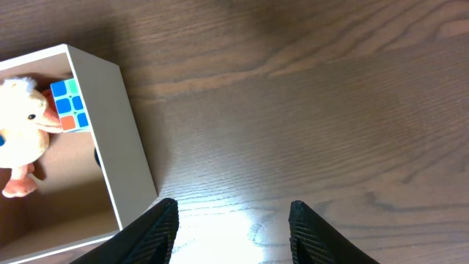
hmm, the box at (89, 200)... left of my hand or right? left
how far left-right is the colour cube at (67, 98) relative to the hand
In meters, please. left: 0.18 m
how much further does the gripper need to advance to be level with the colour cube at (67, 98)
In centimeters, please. 18 cm
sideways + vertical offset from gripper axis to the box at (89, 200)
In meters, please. left: 0.20 m, then down: 0.15 m
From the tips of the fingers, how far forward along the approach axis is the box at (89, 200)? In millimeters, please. 181 mm
